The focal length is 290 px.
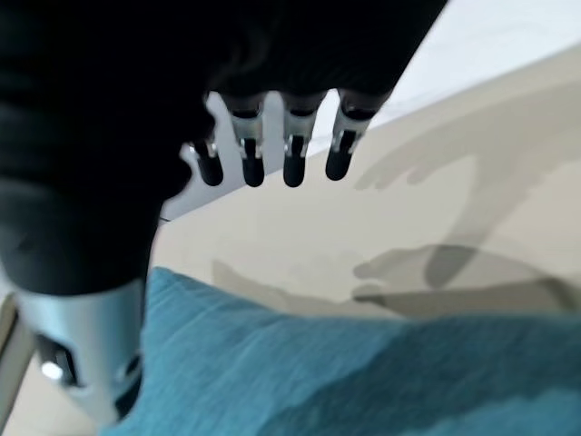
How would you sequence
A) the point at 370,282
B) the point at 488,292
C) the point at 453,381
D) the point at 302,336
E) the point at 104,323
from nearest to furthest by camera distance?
1. the point at 104,323
2. the point at 453,381
3. the point at 302,336
4. the point at 488,292
5. the point at 370,282

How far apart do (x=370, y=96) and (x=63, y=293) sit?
0.303 ft

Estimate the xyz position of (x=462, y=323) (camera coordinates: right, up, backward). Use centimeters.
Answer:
(7.7, -3.8, -11.9)

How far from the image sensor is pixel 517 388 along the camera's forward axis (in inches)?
3.74

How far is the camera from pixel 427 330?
4.72 inches

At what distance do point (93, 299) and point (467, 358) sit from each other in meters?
0.12

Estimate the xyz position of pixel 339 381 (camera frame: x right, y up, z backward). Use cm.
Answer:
(2.5, -6.1, -11.7)

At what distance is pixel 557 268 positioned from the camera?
0.17 meters

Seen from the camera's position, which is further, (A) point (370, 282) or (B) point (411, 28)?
(A) point (370, 282)

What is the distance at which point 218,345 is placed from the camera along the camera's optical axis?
15.4 centimetres

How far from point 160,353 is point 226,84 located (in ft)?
0.51

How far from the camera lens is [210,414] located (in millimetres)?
133

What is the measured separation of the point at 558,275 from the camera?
0.17m

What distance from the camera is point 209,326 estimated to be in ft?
0.55

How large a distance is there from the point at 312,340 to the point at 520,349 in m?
0.08

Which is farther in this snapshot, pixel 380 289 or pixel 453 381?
pixel 380 289

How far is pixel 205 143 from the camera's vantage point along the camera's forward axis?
0.14 m

